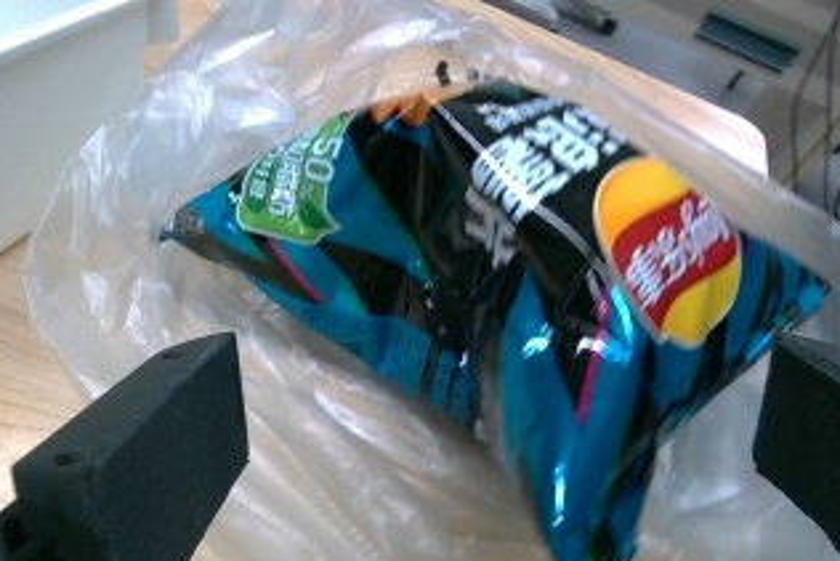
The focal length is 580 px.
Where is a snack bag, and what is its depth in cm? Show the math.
Pixel: (466, 232)
Edges: (332, 118), (677, 422)
Size in pixels = √((677 - 332)² + (422 - 118)²) = 460 px
Real size ≈ 14.1 cm
Distance from the camera = focal length × real size / size in pixels = 580 × 14.1 / 460 = 17.8 cm
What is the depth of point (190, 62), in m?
0.187
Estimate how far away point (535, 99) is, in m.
0.183
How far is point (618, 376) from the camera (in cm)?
14.0
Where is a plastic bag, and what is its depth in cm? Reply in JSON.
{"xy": [376, 533], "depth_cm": 19.0}
